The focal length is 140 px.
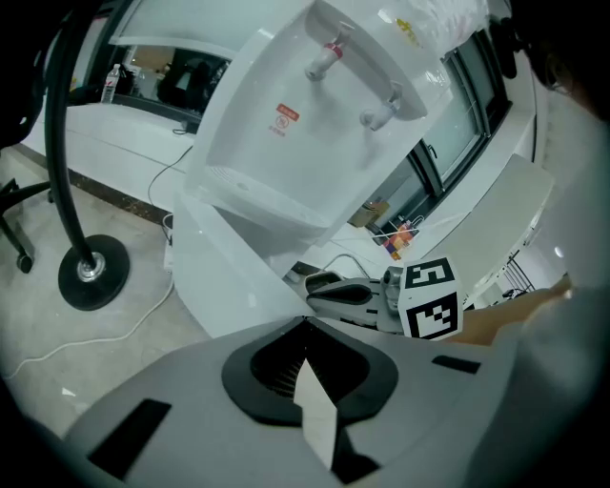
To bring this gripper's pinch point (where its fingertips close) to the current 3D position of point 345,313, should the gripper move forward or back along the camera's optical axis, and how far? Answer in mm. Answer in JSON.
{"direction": "forward", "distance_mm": 54}

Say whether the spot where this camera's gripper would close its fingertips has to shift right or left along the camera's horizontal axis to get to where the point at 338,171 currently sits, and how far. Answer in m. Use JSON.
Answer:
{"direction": "right", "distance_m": 0.057}

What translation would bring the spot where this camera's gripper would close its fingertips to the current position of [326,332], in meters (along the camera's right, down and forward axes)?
(0.006, 0.001, -0.030)

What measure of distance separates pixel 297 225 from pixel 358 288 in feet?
0.46

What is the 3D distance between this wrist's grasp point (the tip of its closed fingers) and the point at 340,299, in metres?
0.09

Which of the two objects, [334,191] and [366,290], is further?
[334,191]

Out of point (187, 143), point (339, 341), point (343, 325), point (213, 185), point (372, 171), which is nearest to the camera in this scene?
point (339, 341)

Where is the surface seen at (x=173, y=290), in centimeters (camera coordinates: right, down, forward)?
(-43.5, 16.0, 37.7)

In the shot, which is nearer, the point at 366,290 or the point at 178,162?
the point at 366,290

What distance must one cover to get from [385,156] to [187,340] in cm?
71.2

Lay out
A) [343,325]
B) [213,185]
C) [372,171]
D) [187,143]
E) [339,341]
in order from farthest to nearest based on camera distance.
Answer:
1. [187,143]
2. [372,171]
3. [213,185]
4. [343,325]
5. [339,341]

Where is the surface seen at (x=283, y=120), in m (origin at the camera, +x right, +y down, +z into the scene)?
(-0.029, -0.183, 0.176)

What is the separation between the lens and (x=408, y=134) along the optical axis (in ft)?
0.62

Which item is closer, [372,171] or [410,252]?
[372,171]

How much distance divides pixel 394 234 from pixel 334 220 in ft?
3.05

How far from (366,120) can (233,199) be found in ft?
0.83

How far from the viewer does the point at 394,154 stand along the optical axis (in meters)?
0.21

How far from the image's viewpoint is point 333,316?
174mm

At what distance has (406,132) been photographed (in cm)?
18.9

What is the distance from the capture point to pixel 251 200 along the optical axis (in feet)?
0.64

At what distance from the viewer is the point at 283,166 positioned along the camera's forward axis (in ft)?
0.73

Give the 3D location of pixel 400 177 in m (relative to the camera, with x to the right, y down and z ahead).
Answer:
(0.892, -0.595, 1.100)

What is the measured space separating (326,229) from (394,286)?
0.17 m

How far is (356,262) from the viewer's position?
19.41 inches

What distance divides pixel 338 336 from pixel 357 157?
272 millimetres

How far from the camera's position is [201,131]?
0.14 meters

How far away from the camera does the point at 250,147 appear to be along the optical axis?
0.632 feet
